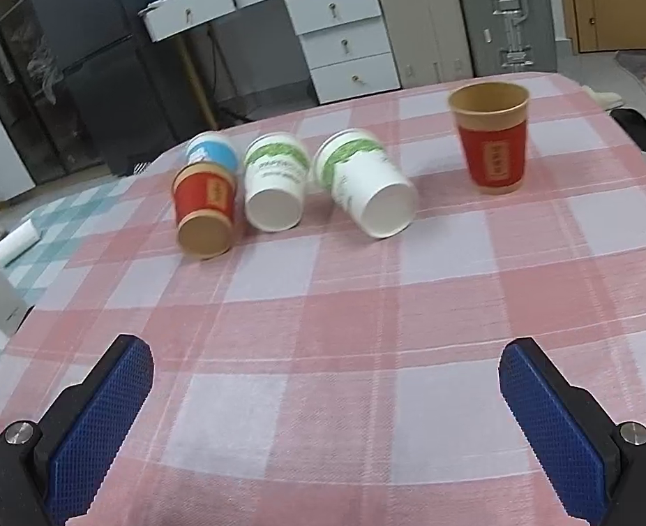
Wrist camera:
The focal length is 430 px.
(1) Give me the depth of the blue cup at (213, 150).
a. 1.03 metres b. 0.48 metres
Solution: b. 0.48 metres
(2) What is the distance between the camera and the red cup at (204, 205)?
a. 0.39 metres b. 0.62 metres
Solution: a. 0.39 metres
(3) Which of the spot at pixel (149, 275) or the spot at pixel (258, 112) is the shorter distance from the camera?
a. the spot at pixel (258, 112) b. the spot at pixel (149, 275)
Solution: b. the spot at pixel (149, 275)
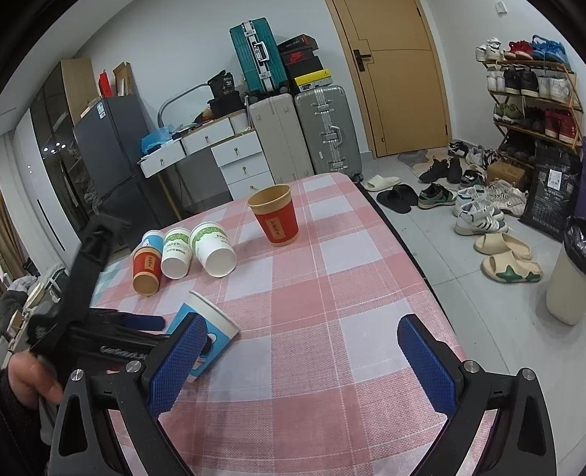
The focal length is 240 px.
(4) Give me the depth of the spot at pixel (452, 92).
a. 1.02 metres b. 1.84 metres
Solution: b. 1.84 metres
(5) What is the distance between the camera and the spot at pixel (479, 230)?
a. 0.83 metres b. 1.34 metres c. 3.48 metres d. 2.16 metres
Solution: a. 0.83 metres
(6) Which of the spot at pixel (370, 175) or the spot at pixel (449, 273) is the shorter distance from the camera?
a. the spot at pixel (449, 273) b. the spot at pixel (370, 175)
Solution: a. the spot at pixel (449, 273)
